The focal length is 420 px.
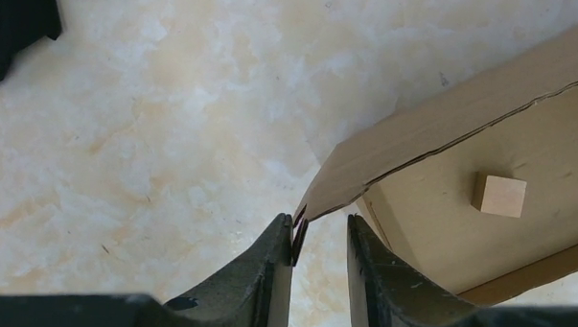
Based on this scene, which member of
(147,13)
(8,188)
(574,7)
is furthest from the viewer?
(8,188)

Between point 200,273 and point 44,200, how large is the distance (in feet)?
0.473

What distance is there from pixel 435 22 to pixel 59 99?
29.5cm

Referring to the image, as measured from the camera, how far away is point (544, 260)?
26.8 centimetres

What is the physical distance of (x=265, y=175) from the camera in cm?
31.1

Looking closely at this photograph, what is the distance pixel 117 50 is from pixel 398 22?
0.215 m

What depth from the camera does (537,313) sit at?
3.1 centimetres

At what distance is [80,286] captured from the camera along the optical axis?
13.59 inches

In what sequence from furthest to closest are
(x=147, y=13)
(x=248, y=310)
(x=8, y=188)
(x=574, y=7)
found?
(x=8, y=188)
(x=147, y=13)
(x=574, y=7)
(x=248, y=310)

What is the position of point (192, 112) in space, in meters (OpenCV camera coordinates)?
(-0.073, -0.038, 0.322)

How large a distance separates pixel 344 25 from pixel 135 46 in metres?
0.161

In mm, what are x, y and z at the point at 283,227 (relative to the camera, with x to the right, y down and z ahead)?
(-2, 20, 130)

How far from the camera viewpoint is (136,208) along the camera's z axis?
0.333 metres

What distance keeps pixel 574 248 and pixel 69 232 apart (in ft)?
1.246

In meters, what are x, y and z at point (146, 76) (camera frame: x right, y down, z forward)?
(-0.109, -0.067, 0.328)

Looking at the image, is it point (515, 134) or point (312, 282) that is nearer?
point (515, 134)

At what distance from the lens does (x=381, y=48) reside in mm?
292

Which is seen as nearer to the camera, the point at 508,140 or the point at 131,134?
the point at 508,140

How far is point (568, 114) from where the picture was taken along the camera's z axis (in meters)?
0.264

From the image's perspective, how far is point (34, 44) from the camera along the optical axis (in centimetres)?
34.7

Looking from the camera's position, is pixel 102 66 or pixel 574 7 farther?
pixel 102 66

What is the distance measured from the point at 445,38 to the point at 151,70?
21.9 centimetres

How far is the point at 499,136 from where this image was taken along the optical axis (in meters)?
0.274
